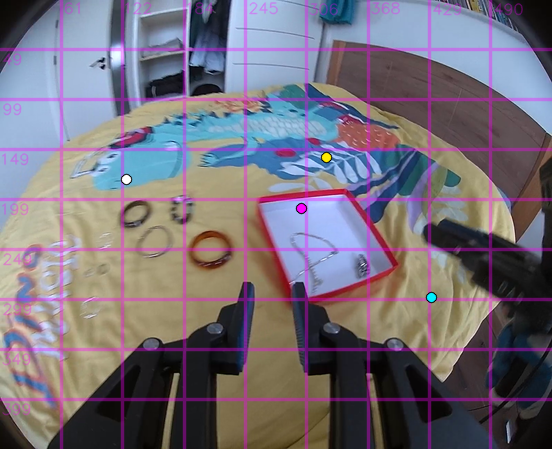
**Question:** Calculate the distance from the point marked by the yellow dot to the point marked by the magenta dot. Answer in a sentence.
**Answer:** That's roughly 256mm.

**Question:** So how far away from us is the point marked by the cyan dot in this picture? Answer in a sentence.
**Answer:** That's 312mm.

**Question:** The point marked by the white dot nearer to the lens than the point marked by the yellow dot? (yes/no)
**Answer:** yes

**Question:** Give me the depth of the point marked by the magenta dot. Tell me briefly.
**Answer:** About 435mm from the camera.

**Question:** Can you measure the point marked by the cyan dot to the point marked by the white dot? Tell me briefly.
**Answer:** 758mm or so.

